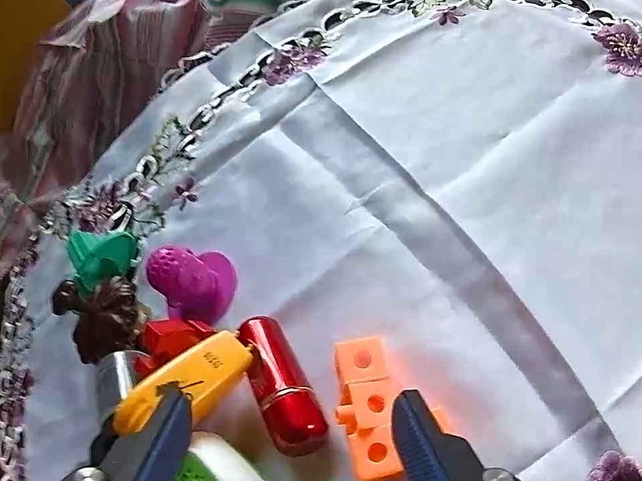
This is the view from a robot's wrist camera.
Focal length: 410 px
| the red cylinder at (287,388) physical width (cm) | 2.5 |
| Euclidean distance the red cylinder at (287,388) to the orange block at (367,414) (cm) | 3.8 |
